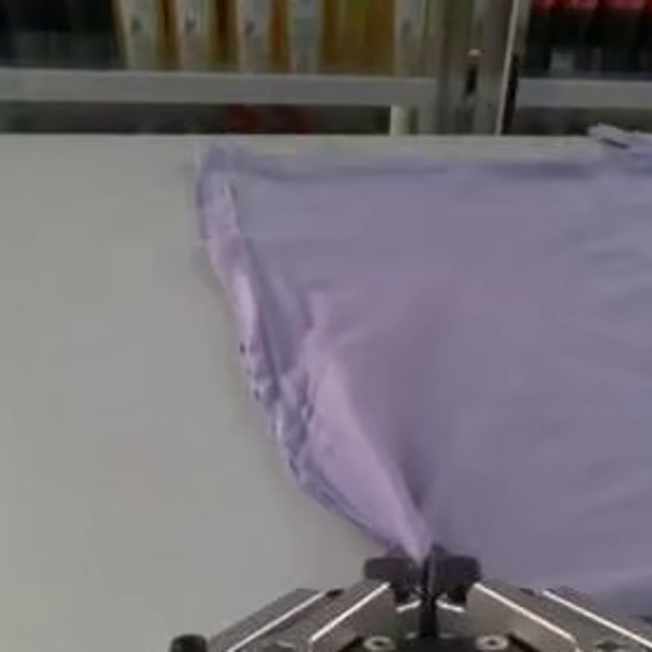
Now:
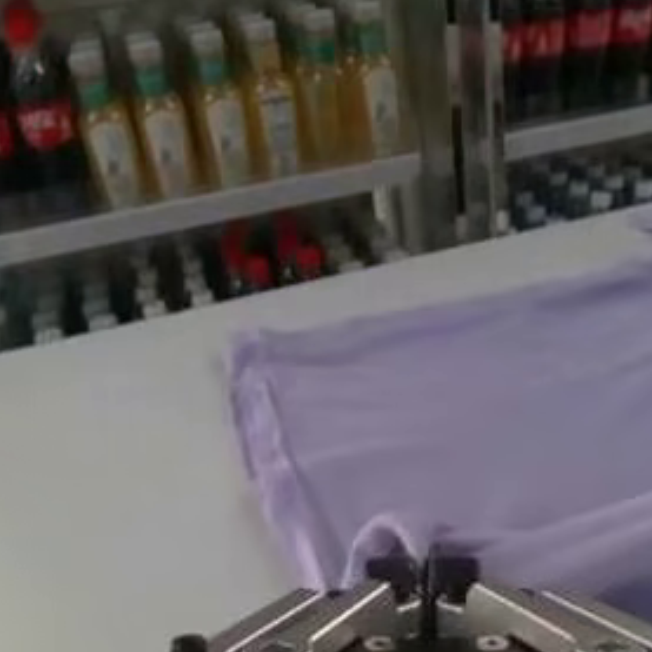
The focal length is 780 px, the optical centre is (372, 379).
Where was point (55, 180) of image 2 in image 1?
[78, 25]
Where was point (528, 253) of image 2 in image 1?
[501, 144]
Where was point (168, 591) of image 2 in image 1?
[71, 312]
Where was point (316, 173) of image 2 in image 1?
[333, 76]
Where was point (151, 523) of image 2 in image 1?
[74, 267]
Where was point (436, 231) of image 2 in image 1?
hidden
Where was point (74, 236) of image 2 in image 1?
[86, 85]
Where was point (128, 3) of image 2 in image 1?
out of view
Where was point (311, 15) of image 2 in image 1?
out of view
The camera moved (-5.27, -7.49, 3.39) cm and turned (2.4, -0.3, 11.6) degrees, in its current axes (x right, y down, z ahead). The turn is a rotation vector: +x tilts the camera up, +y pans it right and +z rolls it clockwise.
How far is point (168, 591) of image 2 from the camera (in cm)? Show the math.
Same point in image 1: (71, 312)
Lens distortion: small
Without the rotation = (71, 312) rotated by (-2.4, 0.3, -11.6) degrees = (72, 406)
Disparity in y = 406 - 591 = -185 px
Pixels from centre = 406 - 379 = 27 px
Depth = (focal length * move down - pixels from centre * move ahead) / disparity = (780 * (-7.49) - 27 * 3.39) / (-185) = (-5842.2 - 91.53) / (-185) = -5933.73 / (-185) = 32.1 cm
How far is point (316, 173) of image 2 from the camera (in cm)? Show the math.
Same point in image 1: (333, 76)
Lens distortion: small
Without the rotation = (333, 76) rotated by (-2.4, 0.3, -11.6) degrees = (282, 126)
Disparity in y = 126 - 173 = -47 px
Pixels from centre = 126 - 379 = -253 px
Depth = (focal length * move down - pixels from centre * move ahead) / disparity = (780 * (-7.49) - (-253) * 3.39) / (-47) = (-5842.2 - (-857.67)) / (-47) = -4984.53 / (-47) = 106.1 cm
